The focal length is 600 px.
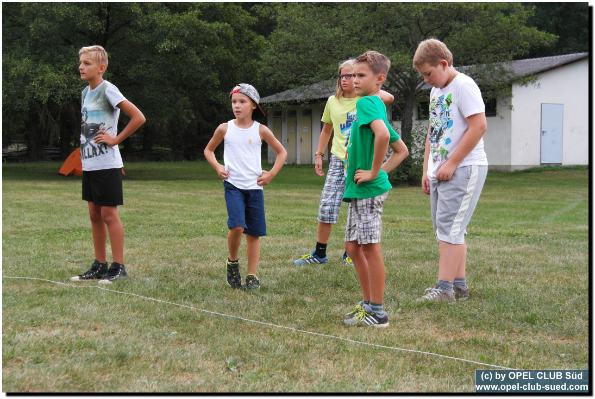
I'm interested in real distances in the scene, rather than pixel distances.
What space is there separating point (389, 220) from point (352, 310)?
18.7 ft

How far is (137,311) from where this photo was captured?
380 cm

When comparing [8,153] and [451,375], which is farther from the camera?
[8,153]

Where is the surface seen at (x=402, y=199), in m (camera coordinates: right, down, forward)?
(2.37, 0.00, 13.48)

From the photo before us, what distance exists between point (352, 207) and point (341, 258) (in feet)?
7.63

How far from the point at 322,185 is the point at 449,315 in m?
14.6

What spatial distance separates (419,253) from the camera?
20.4 feet

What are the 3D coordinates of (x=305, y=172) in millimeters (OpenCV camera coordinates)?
(338, -1105, 24766)

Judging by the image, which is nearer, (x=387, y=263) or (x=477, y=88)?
(x=477, y=88)

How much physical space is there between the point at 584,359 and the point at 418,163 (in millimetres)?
14796

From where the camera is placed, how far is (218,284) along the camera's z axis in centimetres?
469

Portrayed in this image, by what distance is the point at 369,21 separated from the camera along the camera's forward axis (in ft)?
54.7

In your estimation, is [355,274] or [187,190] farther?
[187,190]

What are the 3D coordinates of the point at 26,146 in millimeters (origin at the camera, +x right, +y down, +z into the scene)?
(-14927, -2902, 32844)

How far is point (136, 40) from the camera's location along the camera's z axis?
786 inches

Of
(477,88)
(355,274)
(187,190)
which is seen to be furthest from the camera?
(187,190)

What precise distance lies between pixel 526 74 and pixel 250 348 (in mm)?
19518

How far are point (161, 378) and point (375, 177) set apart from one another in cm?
170

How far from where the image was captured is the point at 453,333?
11.5 ft

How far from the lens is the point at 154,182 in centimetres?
1867

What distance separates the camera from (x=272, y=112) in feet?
112

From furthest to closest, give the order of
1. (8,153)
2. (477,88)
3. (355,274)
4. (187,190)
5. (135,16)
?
(8,153) → (135,16) → (187,190) → (355,274) → (477,88)

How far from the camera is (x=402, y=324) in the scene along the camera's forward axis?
3.67 m
